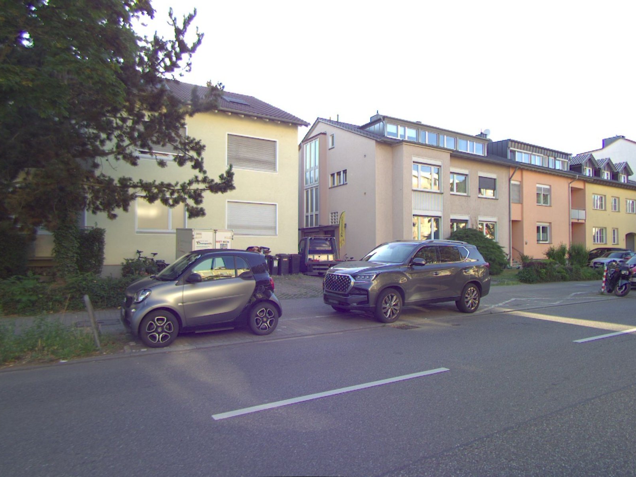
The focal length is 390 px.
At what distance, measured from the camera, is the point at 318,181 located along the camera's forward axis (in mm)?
27913

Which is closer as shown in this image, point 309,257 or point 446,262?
point 446,262

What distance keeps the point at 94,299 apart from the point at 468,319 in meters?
8.82

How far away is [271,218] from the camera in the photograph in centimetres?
2006

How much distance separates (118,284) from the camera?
31.9 ft

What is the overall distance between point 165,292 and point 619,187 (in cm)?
4785

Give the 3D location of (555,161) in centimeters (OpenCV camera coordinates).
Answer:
(2166, -676, 3643)

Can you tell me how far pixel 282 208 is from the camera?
20273 millimetres

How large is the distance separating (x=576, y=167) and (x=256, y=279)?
1606 inches

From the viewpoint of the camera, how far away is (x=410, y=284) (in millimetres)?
9138

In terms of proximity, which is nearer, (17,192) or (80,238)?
(17,192)

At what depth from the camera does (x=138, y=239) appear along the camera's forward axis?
16577 mm

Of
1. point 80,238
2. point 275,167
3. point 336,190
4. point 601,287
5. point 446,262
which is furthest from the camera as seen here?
point 336,190

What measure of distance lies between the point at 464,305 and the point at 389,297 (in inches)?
104

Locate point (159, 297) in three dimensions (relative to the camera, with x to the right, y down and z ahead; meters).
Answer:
(-2.59, 0.93, 6.30)

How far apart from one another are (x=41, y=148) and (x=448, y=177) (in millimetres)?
26333

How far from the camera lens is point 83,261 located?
13851 millimetres

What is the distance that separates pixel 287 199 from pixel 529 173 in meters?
22.2

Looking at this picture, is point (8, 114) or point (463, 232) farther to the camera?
point (463, 232)

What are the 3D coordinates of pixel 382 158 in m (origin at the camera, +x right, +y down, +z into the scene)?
(3.88, -4.64, 23.92)

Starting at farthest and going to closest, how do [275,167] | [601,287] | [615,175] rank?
[615,175] → [275,167] → [601,287]

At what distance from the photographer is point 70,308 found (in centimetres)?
893

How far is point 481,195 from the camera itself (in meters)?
29.0
